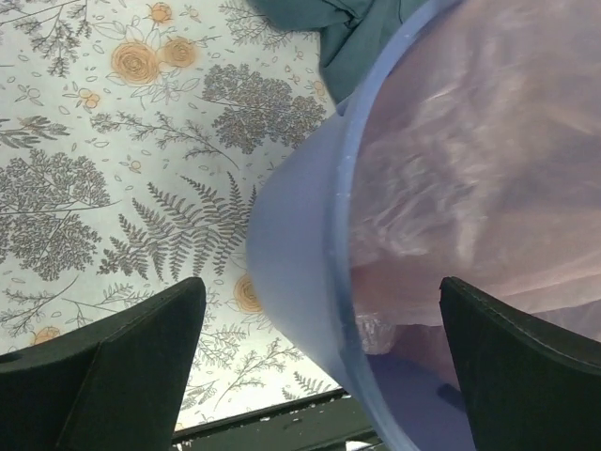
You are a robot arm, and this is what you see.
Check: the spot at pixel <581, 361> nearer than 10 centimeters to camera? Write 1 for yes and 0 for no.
1
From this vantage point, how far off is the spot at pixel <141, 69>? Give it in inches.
approximately 14.8 inches
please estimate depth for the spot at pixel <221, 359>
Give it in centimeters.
approximately 38.4 centimeters
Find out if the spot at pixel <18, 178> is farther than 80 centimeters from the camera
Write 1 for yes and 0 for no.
0
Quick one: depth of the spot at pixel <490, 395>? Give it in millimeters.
approximately 101 millimeters
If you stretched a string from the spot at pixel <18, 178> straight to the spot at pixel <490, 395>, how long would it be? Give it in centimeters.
approximately 37.4 centimeters
